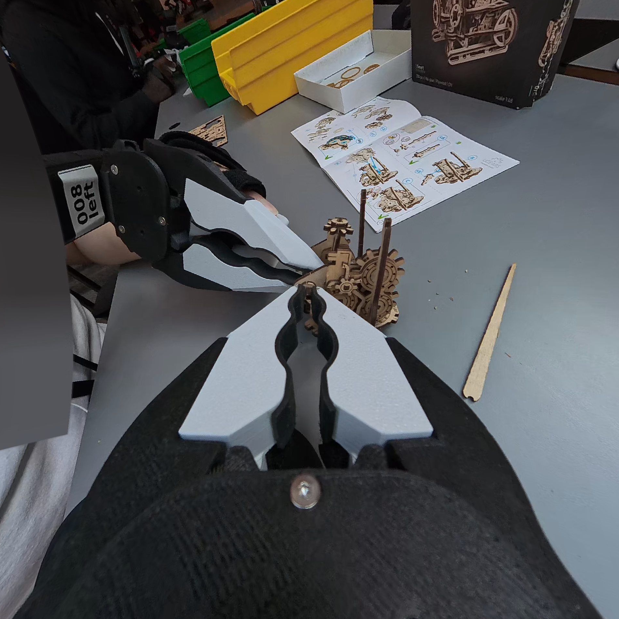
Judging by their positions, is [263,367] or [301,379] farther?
[301,379]

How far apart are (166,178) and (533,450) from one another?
255 millimetres

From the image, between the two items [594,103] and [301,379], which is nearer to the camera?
[301,379]

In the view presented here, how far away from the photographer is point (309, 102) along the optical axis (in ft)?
1.554

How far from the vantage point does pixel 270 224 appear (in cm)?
15.7

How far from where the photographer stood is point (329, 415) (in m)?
0.072

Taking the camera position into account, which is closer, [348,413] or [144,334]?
[348,413]

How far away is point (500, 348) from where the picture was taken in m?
0.160

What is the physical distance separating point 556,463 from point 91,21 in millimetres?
1394

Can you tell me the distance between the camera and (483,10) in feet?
0.850

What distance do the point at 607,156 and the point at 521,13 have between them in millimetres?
153

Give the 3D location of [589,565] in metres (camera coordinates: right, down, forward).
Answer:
(0.114, 0.104, 0.106)

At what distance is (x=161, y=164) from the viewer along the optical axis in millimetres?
161

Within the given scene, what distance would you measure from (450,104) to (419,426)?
0.411m

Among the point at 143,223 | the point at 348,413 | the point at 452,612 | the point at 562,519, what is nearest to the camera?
the point at 452,612

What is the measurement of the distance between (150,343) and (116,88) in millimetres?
1064

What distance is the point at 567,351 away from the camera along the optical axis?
0.148 metres

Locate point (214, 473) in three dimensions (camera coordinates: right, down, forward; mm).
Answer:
(-22, 37, 59)

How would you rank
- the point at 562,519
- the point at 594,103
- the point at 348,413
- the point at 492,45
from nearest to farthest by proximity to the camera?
1. the point at 348,413
2. the point at 562,519
3. the point at 594,103
4. the point at 492,45

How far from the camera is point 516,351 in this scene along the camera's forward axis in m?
0.156

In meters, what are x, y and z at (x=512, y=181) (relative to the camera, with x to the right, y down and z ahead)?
(0.177, -0.111, 0.228)

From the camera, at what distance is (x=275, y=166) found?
381mm

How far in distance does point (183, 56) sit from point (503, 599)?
1111 mm
